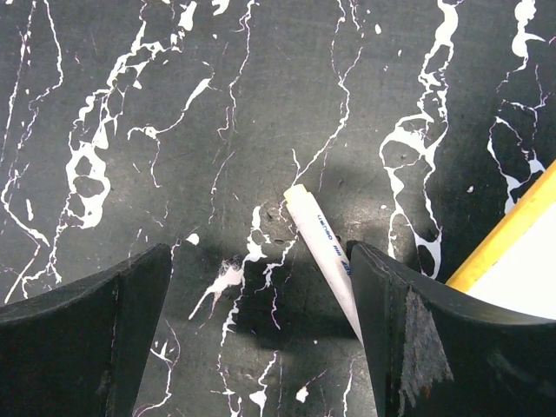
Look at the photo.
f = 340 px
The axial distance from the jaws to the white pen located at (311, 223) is 8 millimetres.
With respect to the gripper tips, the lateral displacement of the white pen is 23 millimetres right.
